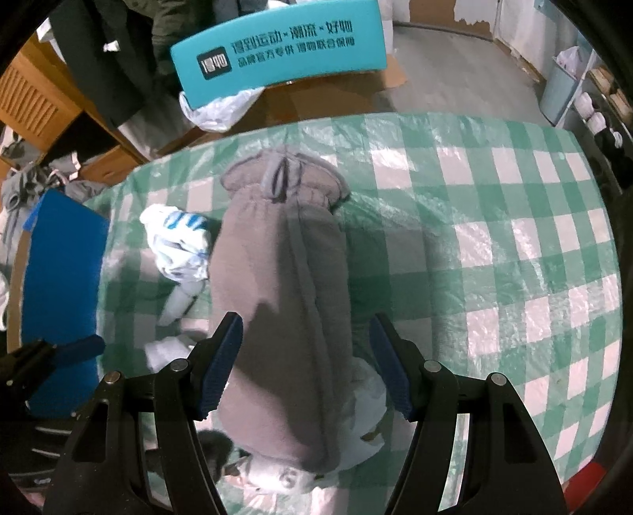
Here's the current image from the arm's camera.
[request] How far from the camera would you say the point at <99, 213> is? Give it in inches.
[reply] 10.3 inches
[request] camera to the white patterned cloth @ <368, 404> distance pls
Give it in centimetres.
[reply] 12.7 centimetres
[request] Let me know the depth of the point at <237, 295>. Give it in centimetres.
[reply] 14.9 centimetres
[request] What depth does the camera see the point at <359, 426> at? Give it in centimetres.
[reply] 11.9 centimetres
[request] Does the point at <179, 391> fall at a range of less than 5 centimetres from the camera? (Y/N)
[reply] N
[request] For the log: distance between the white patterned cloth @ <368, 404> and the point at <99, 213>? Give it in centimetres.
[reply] 40.1 centimetres
